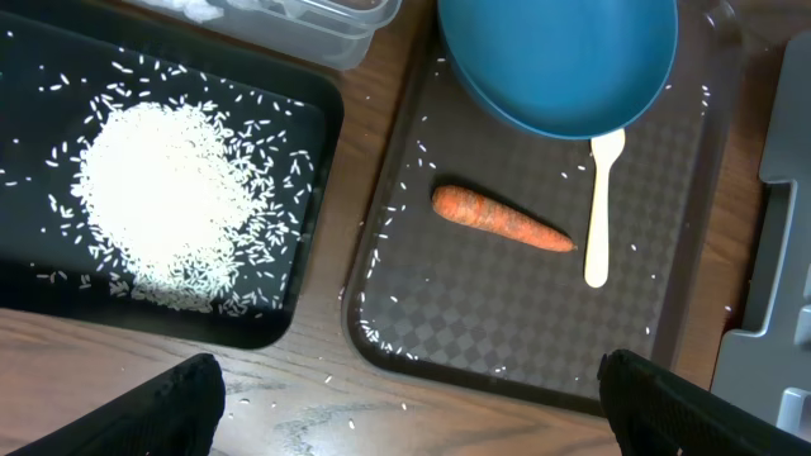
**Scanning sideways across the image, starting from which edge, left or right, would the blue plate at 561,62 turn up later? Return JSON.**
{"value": "left"}

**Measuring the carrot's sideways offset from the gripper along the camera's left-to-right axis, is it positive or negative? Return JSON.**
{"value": "positive"}

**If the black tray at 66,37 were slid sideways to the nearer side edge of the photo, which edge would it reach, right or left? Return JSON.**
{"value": "left"}

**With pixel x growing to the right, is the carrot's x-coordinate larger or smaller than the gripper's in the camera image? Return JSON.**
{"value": "larger"}

